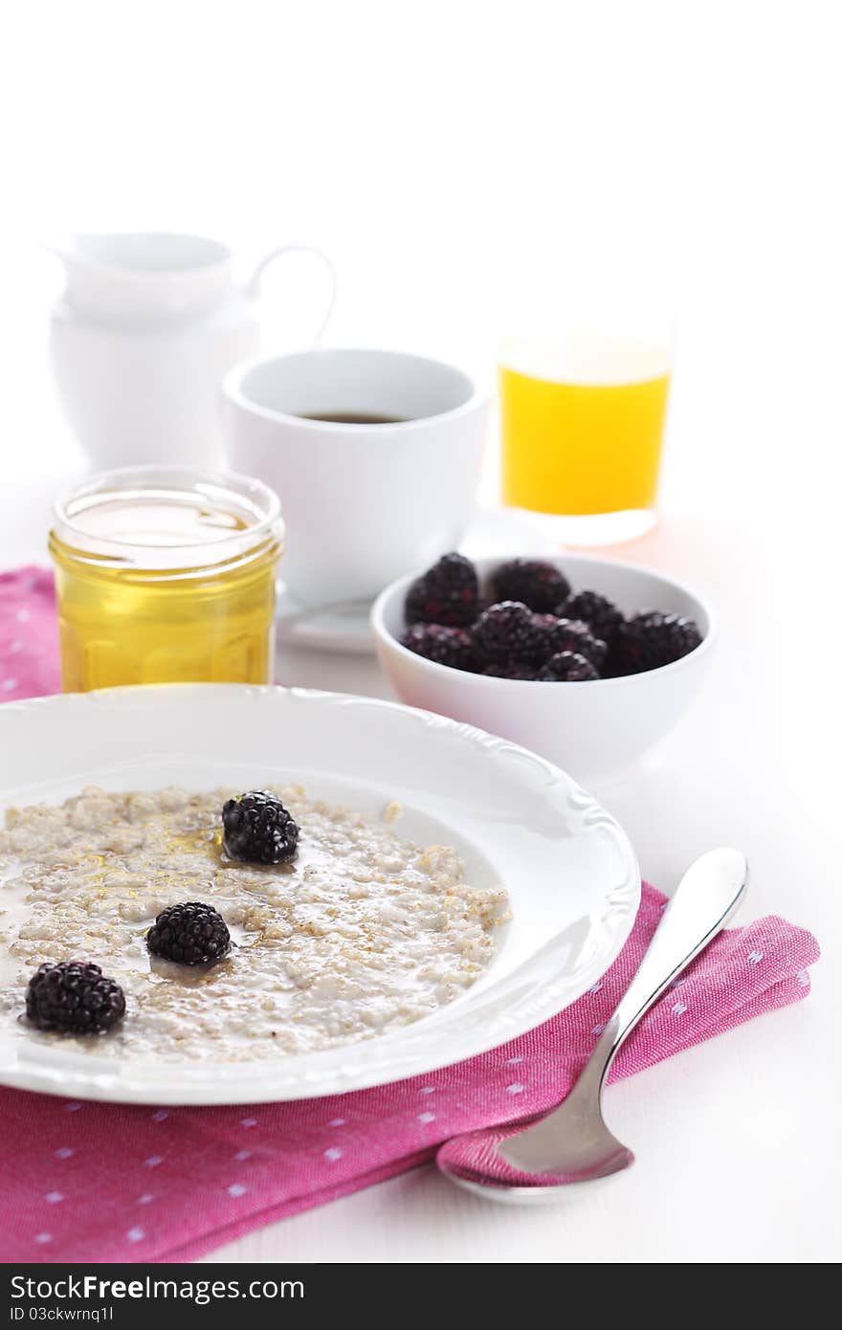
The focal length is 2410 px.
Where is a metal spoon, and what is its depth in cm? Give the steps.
Pixel: (580, 1111)
Endpoints: (500, 1199), (742, 855)
Span in the image = √((742 - 500)² + (1199 - 855)²) = 421 px
Physical span ≈ 11.5 cm
Depth = focal length × physical span / span in the image = 2410 × 11.5 / 421 = 65.8 cm
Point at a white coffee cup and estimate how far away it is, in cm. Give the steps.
Pixel: (357, 464)
Endpoints: (266, 358), (439, 552)
Span in the image = √((439 - 266)² + (552 - 358)²) = 260 px
Physical span ≈ 9.7 cm
Depth = focal length × physical span / span in the image = 2410 × 9.7 / 260 = 89.9 cm
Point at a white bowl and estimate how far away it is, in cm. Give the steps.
Pixel: (560, 709)
Endpoints: (387, 675), (704, 677)
Span in the image = √((704 - 387)² + (677 - 675)²) = 317 px
Physical span ≈ 10.6 cm
Depth = focal length × physical span / span in the image = 2410 × 10.6 / 317 = 80.6 cm
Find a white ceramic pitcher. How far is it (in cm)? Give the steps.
Pixel: (152, 342)
Endpoints: (104, 467), (194, 235)
Span in the image = √((194 - 104)² + (467 - 235)²) = 249 px
Physical span ≈ 10.5 cm
Depth = focal length × physical span / span in the image = 2410 × 10.5 / 249 = 101.6 cm
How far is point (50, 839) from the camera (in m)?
0.737
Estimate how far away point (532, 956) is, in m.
0.683
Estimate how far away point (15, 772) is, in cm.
76.4
